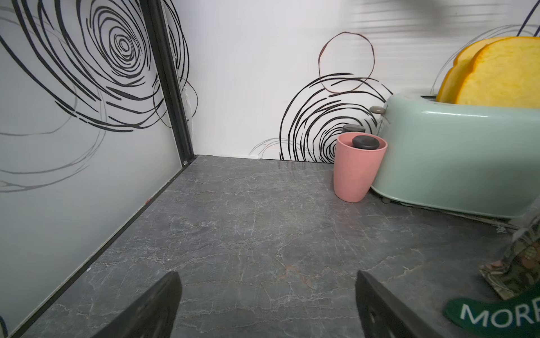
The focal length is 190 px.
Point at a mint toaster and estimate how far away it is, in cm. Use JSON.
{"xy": [462, 159], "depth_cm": 27.0}
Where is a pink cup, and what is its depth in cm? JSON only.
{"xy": [357, 163], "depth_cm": 30.1}
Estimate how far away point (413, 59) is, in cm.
40.5
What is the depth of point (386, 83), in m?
0.433
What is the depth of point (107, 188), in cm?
33.8
